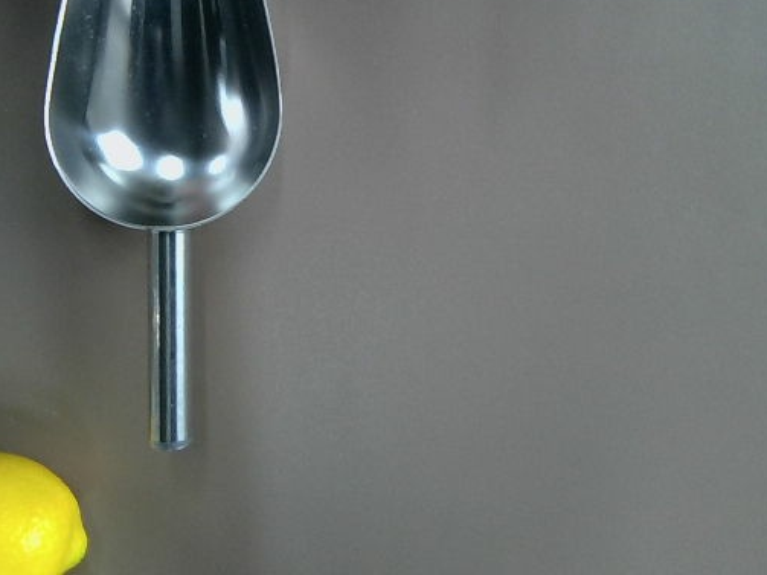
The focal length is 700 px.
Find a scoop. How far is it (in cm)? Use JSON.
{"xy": [162, 90], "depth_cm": 30.4}
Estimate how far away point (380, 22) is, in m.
0.325
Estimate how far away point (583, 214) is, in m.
0.344
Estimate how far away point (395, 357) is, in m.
0.358
